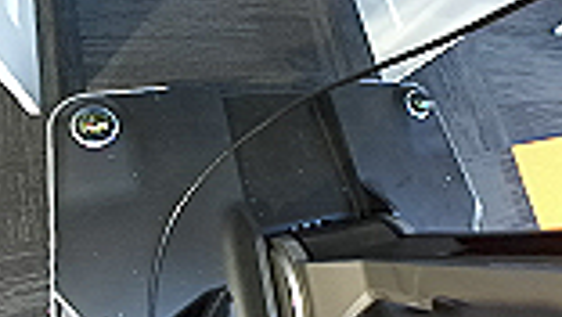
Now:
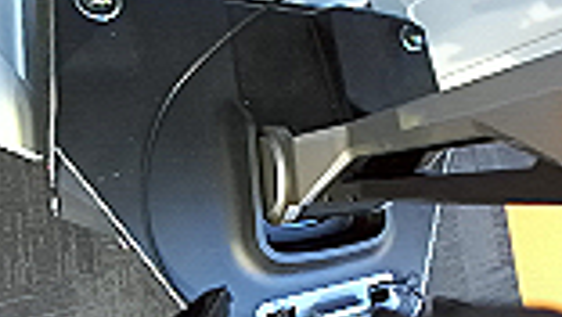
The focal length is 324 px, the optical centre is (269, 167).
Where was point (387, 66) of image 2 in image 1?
[396, 138]
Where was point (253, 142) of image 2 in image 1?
[264, 256]
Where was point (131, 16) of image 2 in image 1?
[129, 135]
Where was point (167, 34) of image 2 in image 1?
[166, 146]
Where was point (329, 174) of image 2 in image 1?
[351, 314]
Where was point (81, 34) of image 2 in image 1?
[78, 164]
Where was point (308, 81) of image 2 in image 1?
[315, 165]
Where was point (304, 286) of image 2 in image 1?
out of view
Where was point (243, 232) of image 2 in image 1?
out of view
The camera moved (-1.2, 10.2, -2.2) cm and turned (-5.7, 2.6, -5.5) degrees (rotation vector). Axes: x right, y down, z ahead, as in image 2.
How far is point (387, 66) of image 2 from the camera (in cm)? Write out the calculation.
Match in image 1: (396, 138)
Lens distortion: small
With the camera's turn undone = (396, 138) rotated by (5.7, -2.6, 5.5) degrees = (384, 118)
Shift in y = 118 − 66 = 52 px
Pixels from centre = 118 − 167 = -49 px
Depth = (focal length × move down − pixels from centre × move ahead) ÷ shift = (324 × 10.2 − (-49) × (-2.2)) ÷ 52 = (3304.8 − 107.8) ÷ 52 = 3197 ÷ 52 = 61.5 cm
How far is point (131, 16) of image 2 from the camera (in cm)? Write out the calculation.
Match in image 1: (129, 135)
Lens distortion: small
With the camera's turn undone = (129, 135) rotated by (5.7, -2.6, 5.5) degrees = (114, 86)
Shift in y = 86 − 16 = 70 px
Pixels from centre = 86 − 167 = -81 px
Depth = (focal length × move down − pixels from centre × move ahead) ÷ shift = (324 × 10.2 − (-81) × (-2.2)) ÷ 70 = (3304.8 − 178.2) ÷ 70 = 3126.6 ÷ 70 = 44.7 cm
